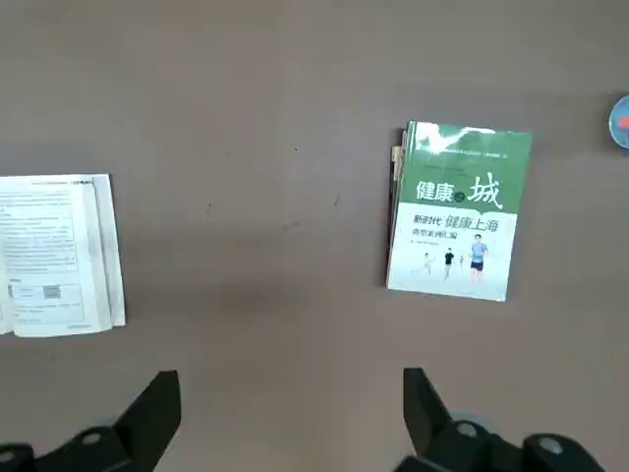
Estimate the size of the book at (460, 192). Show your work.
Real span ≈ 23.9 cm
Opposite edges: (448, 294), (468, 126)
Span in the image = √((468 − 448)² + (294 − 126)²) = 169 px
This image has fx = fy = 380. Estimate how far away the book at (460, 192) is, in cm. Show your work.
Depth = focal length × real span ÷ span in the image = 380 × 23.9 ÷ 169 = 53.7 cm
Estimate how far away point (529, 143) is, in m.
0.521
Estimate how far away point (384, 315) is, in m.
0.599
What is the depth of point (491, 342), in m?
0.603
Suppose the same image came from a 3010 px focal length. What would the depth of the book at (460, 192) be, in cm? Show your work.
Depth = focal length × real span ÷ span in the image = 3010 × 23.9 ÷ 169 = 425.7 cm
